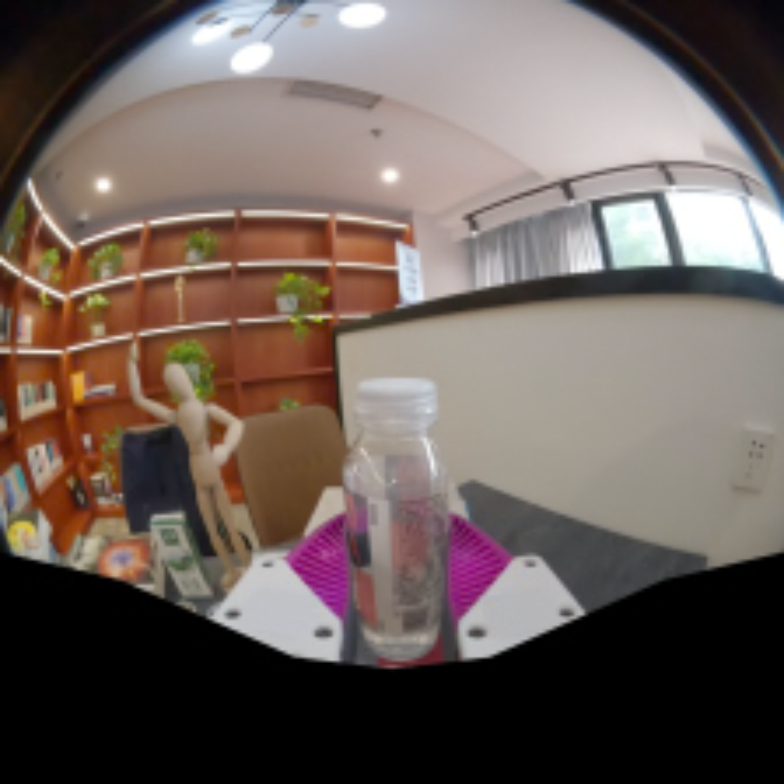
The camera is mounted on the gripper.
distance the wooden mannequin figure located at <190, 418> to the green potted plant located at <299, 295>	202.0 cm
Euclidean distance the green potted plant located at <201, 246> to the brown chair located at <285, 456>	182.2 cm
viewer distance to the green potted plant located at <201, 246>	171.4 cm
